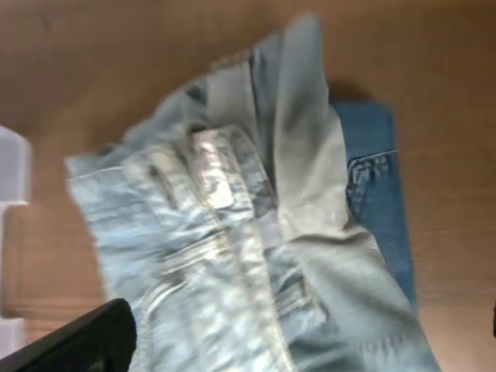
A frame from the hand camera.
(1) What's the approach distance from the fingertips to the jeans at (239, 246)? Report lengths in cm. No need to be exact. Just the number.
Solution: 11
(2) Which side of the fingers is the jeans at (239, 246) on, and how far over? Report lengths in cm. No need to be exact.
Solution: 4 left
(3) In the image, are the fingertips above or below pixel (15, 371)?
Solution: above
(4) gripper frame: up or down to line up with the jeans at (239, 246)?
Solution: down
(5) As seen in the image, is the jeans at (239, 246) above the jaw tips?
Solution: yes
